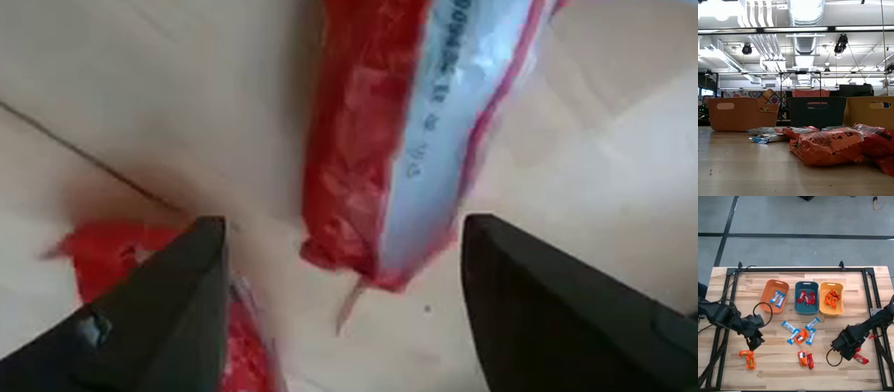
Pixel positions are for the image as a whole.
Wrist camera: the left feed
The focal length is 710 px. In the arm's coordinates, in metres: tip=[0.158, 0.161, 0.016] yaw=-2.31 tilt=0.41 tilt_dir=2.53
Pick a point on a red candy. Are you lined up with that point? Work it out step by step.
Red candy: pixel (415, 50)
Going straight down, the gripper lands at: (361, 217)
Gap right in the picture ≈ 0.006 m
Gap up in the picture ≈ 0.031 m
Picture right, in the arm's axes = (cos(yaw), sin(yaw)) = (cos(-2.31), sin(-2.31)) = (-0.674, -0.739)
Picture up, in the arm's axes = (-sin(yaw), cos(yaw)) = (0.739, -0.674)
Move = gap right · picture right + gap up · picture up = 0.006 · (-0.674, -0.739) + 0.031 · (0.739, -0.674) = (0.019, -0.025) m
Target = tip + move = (0.158, 0.161) + (0.019, -0.025) = (0.177, 0.136) m
Distance to move = √(0.019² + (-0.025)²) = 0.031 m
Lined up (within 0.02 m)? 0.031 ≥ 0.02, so no
